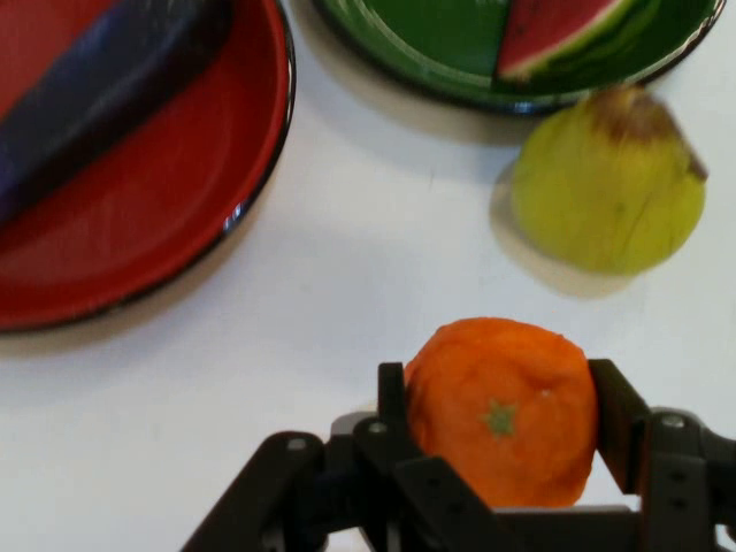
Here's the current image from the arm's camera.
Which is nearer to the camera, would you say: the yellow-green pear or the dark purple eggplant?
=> yellow-green pear
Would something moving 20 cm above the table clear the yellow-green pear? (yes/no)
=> Yes
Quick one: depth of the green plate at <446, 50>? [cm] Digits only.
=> 36.6
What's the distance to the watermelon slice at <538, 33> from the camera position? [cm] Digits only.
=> 34.6
